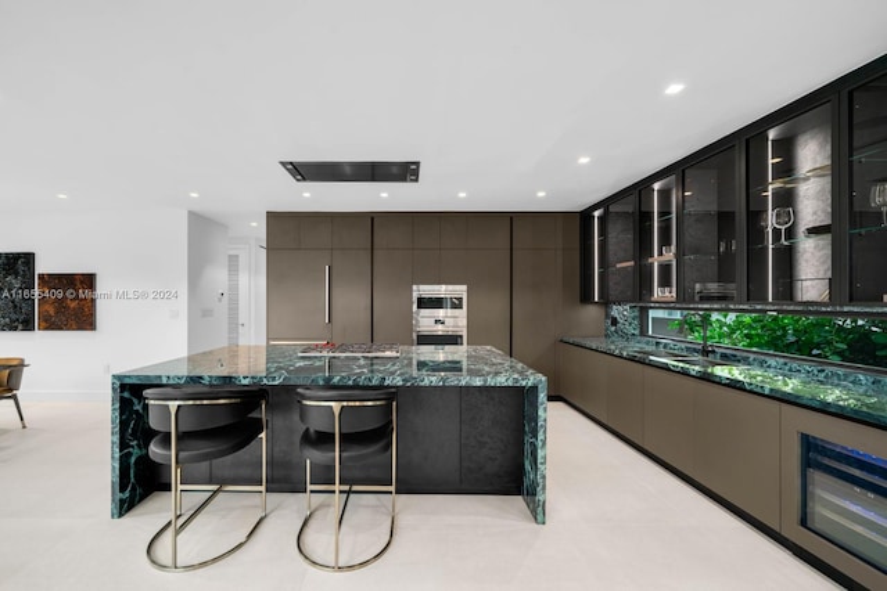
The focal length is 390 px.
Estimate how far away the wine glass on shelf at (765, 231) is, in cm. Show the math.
Endpoints: (764, 211), (767, 246)
Physical size ~ 23.3 cm
Size in the image = sqrt((767 - 764)**2 + (246 - 211)**2) = 35 px
Distance = focal length * physical size / size in the image = 390 * 23.3 / 35 = 259.6 cm
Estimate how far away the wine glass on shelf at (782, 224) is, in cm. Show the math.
Endpoints: (783, 207), (783, 245)
Physical size ~ 24.2 cm
Size in the image = 245 - 207 = 38 px
Distance = focal length * physical size / size in the image = 390 * 24.2 / 38 = 248.4 cm
